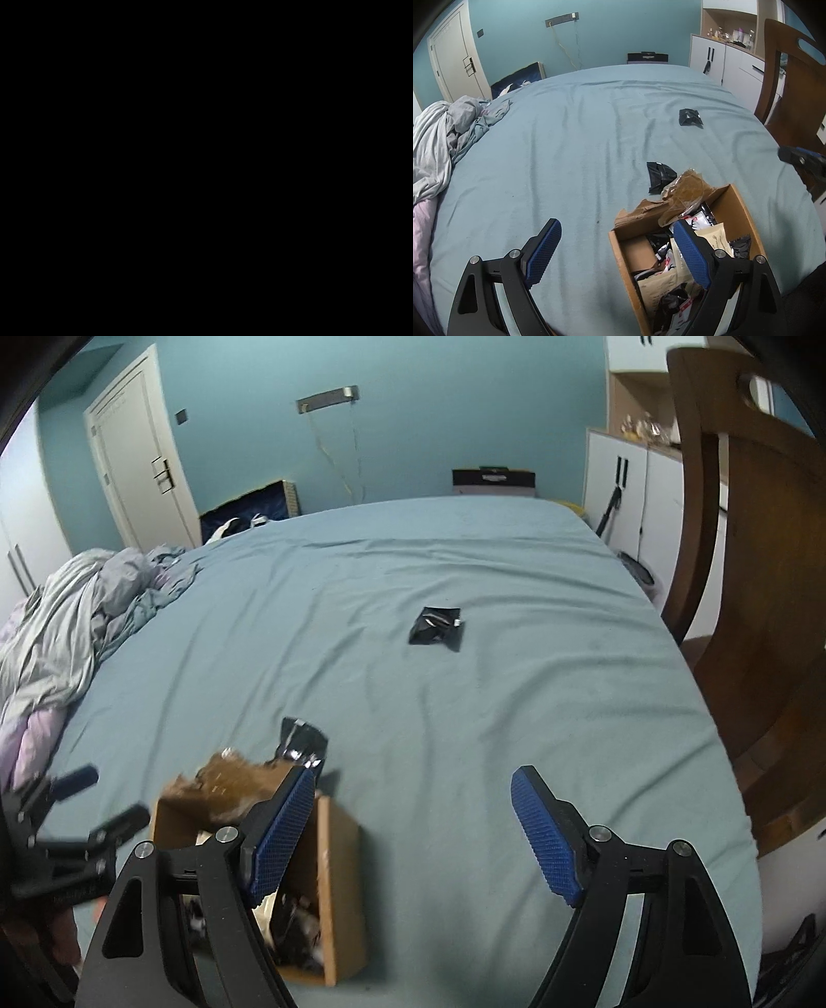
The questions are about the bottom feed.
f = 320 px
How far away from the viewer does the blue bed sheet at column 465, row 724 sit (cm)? 30.9 centimetres
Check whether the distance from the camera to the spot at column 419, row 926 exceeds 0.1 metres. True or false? true
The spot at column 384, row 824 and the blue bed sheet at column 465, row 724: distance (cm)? 12.3 centimetres
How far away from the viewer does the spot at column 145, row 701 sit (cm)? 39.3 centimetres
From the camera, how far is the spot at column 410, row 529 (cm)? 62.8 centimetres
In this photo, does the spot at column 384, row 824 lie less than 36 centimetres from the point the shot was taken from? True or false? true
